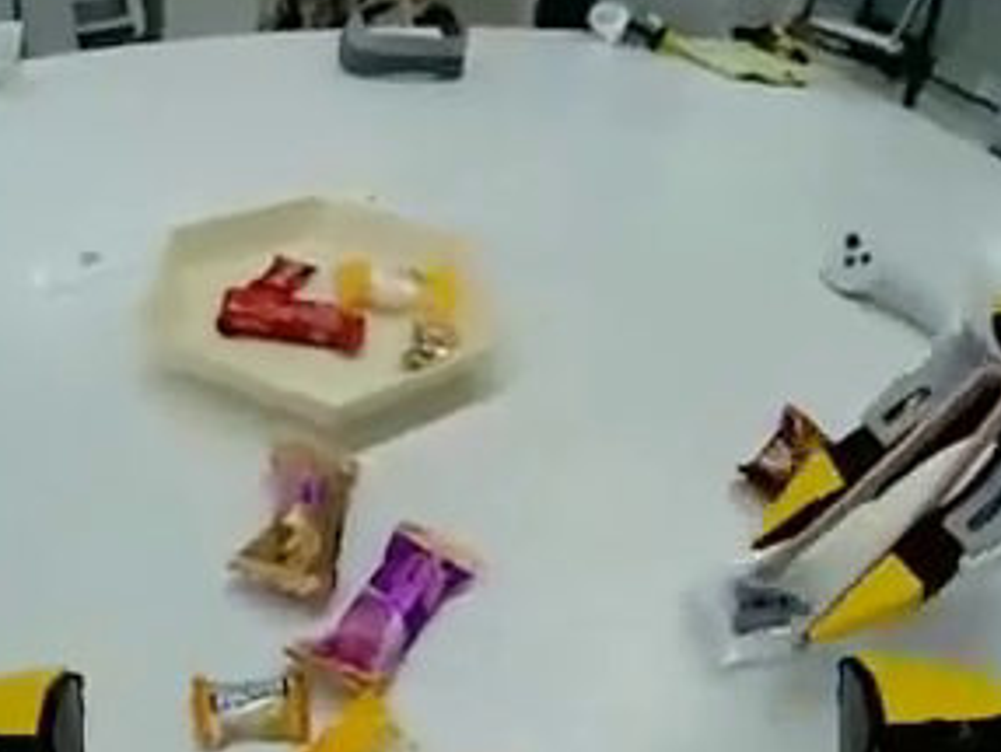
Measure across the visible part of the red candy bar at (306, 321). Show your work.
True size ≈ 8.2 cm
Opposite edges: (223, 310), (365, 330)
Size in pixels = √((365 - 223)² + (330 - 310)²) = 143 px
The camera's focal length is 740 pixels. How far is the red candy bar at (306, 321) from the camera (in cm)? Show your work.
Depth = focal length · true size / size in pixels = 740 · 8.2 / 143 = 42.4 cm
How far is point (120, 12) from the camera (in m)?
2.41
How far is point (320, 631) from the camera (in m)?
0.27
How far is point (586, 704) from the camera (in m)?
0.26
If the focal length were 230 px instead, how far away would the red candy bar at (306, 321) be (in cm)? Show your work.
Depth = focal length · true size / size in pixels = 230 · 8.2 / 143 = 13.2 cm
